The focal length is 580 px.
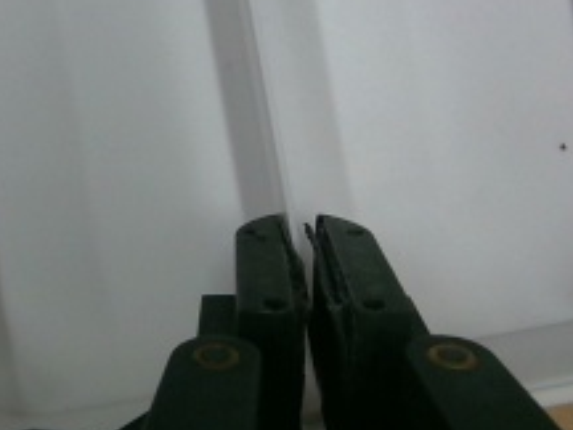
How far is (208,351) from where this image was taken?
72mm

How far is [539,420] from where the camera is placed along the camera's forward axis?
0.203ft

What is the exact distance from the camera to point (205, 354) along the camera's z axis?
0.234 feet

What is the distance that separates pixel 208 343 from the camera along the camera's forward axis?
7.3cm

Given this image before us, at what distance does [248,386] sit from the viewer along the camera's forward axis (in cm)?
6.6

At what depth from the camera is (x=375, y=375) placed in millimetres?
80
